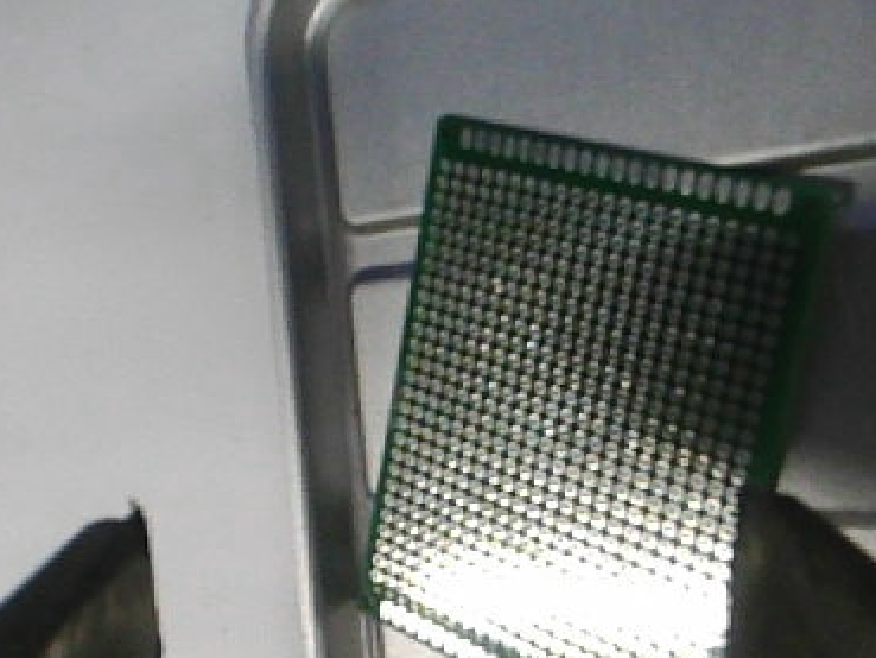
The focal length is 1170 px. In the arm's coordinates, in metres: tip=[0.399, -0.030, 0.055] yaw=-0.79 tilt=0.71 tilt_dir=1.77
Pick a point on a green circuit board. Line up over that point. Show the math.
Green circuit board: at (606, 324)
Spot straight below the gripper: (656, 512)
Gap right in the picture ≈ -0.006 m
Gap up in the picture ≈ 0.025 m
Picture right, in the arm's axes = (cos(yaw), sin(yaw)) = (cos(-0.79), sin(-0.79)) = (0.704, -0.710)
Picture up, in the arm's axes = (-sin(yaw), cos(yaw)) = (0.710, 0.704)
Move = gap right * picture right + gap up * picture up = -0.006 * (0.704, -0.710) + 0.025 * (0.710, 0.704) = (0.014, 0.022) m
New position = tip + move = (0.399, -0.030) + (0.014, 0.022) = (0.413, -0.008) m
Length of the move = sqrt(0.014^2 + 0.022^2) = 0.026 m
Lined up before moving (within 0.02 m)? 0.026 >= 0.02, so no
